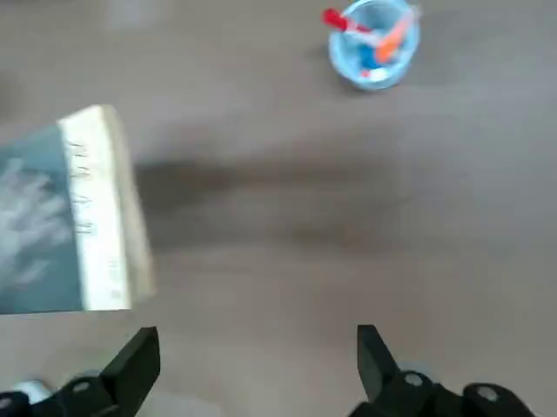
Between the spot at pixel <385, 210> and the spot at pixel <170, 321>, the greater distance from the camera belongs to the spot at pixel <170, 321>.
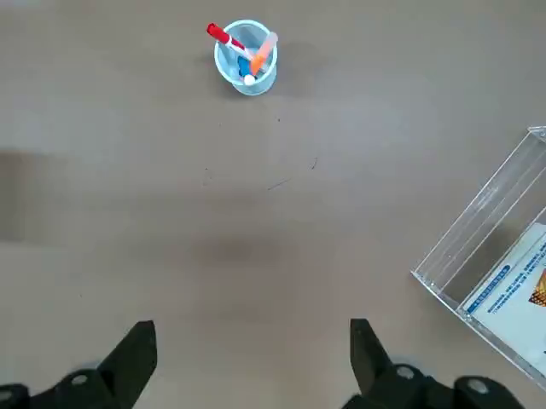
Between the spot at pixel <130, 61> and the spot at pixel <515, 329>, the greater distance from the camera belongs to the spot at pixel <130, 61>.
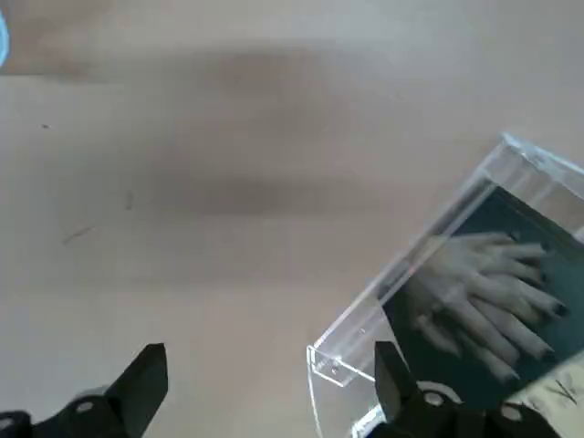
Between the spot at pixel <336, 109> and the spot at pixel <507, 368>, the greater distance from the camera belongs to the spot at pixel <336, 109>.
